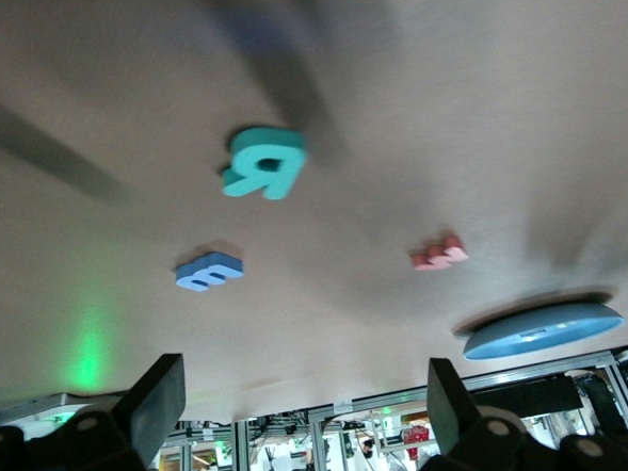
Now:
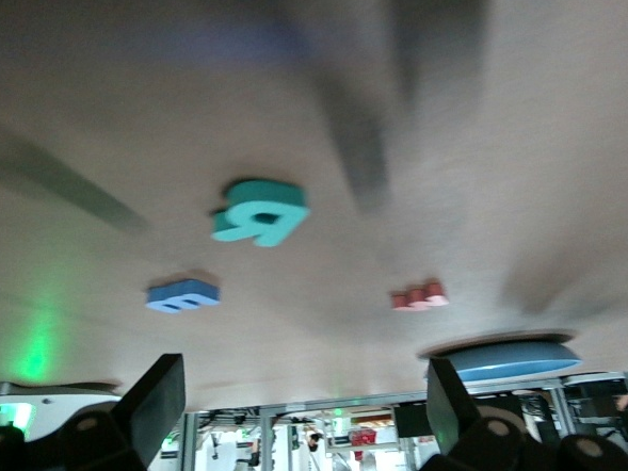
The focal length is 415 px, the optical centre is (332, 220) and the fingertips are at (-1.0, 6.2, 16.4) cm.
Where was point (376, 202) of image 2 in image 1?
[375, 142]
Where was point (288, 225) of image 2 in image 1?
[291, 170]
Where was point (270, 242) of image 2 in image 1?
[278, 194]
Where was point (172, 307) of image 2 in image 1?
[200, 283]
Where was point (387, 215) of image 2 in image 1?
[388, 157]
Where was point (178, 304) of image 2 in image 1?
[205, 279]
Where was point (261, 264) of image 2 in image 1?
[276, 224]
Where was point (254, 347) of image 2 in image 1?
[288, 332]
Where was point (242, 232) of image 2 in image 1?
[250, 184]
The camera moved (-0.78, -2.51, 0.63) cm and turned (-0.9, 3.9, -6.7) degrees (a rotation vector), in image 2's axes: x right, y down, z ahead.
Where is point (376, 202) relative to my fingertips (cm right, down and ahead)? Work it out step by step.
Match in image 1: (375, 142)
Lens distortion: small
Without the rotation = (375, 142) rotated by (0.9, -3.9, 6.7) degrees = (356, 140)
Disparity in y = 140 − 202 = -62 px
Pixels from centre = 140 − 220 = -80 px
Depth = (focal length × move down − pixels from centre × move ahead) / disparity = (415 × (-2.51) − (-80) × 0.63) / (-62) = (-1041.65 − (-50.4)) / (-62) = -991.25 / (-62) = 16.0 cm
Right of the camera = (x − centre x) × depth / focal length = (376 − 332) × 16.0 / 415 = 1.7 cm
Down from the camera = (y − centre y) × depth / focal length = (202 − 220) × 16.0 / 415 = -0.7 cm
Offset = (right, down, depth) − fingertips = (1.7, -0.7, 16.0) − (-1.0, 6.2, 16.4) = (2.7, -6.9, -0.4) cm
Would the fingertips close on that exact spot? no
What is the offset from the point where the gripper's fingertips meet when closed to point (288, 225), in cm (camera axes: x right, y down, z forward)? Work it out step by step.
Match in image 1: (291, 170)
Lens distortion: small
Without the rotation = (291, 170) rotated by (0.9, -3.9, 6.7) degrees = (269, 157)
Disparity in y = 157 − 225 = -68 px
Pixels from centre = 157 − 220 = -63 px
Depth = (focal length × move down − pixels from centre × move ahead) / disparity = (415 × (-2.51) − (-63) × 0.63) / (-68) = (-1041.65 − (-39.69)) / (-68) = -1001.96 / (-68) = 14.7 cm
Right of the camera = (x − centre x) × depth / focal length = (288 − 332) × 14.7 / 415 = -1.6 cm
Down from the camera = (y − centre y) × depth / focal length = (225 − 220) × 14.7 / 415 = 0.2 cm
Offset = (right, down, depth) − fingertips = (-1.6, 0.2, 14.7) − (-1.0, 6.2, 16.4) = (-0.6, -6.0, -1.7) cm
Would the fingertips close on that exact spot? no
